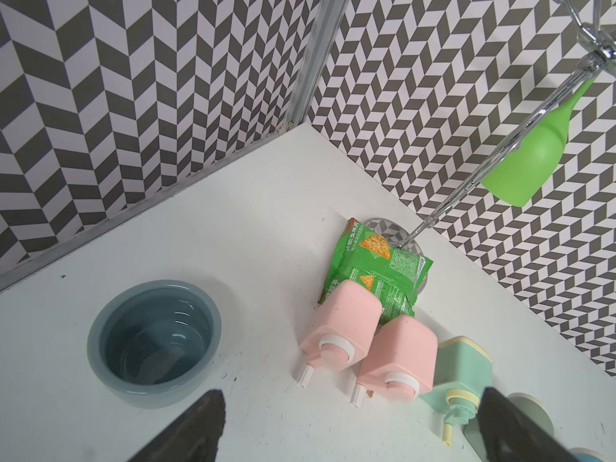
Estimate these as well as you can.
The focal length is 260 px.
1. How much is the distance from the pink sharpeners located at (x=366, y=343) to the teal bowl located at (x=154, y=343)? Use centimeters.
19.1 centimeters
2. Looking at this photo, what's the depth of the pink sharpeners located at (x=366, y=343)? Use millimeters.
240 millimeters
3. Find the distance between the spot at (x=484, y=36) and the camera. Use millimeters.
373 millimeters
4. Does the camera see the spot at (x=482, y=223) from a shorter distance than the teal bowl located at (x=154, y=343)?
no
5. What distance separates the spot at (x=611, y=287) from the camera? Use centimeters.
43.9 centimeters
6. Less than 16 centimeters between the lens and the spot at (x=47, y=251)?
no
